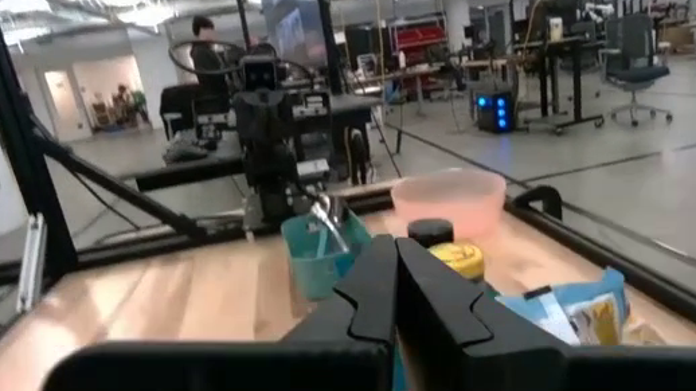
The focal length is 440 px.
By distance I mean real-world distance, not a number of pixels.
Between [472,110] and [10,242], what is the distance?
4863 mm

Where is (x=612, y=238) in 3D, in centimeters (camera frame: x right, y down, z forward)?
(150.3, 24.4, 245.2)

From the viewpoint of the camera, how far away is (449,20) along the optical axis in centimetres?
534.4

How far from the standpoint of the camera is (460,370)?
2.32 inches

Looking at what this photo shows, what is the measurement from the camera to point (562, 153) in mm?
4058

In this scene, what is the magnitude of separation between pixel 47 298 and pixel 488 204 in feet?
2.157

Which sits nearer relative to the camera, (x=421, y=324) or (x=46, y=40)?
(x=421, y=324)

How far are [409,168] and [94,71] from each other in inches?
136.43

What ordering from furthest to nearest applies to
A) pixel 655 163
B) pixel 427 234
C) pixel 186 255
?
1. pixel 655 163
2. pixel 186 255
3. pixel 427 234

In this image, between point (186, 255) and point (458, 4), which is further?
point (458, 4)

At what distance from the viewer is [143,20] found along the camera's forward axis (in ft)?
14.912

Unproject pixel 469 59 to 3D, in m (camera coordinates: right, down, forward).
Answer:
(1.510, -1.683, 5.334)

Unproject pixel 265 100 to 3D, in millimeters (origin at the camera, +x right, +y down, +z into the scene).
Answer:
(-109, -127, 578)

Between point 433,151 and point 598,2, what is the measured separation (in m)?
2.661

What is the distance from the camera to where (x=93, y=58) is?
180.12 inches

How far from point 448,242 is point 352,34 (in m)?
5.071

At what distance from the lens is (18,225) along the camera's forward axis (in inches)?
141.84

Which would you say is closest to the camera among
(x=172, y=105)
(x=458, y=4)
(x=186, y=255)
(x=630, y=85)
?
(x=186, y=255)

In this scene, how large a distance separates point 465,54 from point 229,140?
14.823 ft

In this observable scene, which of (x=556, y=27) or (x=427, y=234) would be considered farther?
(x=556, y=27)

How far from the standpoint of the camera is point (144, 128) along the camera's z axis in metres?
4.996

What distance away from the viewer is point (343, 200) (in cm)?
63.5

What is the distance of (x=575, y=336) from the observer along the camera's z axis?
0.755ft
